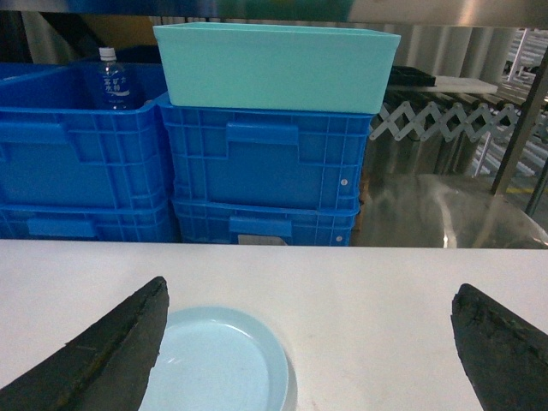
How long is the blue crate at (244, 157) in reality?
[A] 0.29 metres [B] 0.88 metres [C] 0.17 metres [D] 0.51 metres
[A] 0.29 metres
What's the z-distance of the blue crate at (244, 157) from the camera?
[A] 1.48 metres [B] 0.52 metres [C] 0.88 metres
[B] 0.52 metres
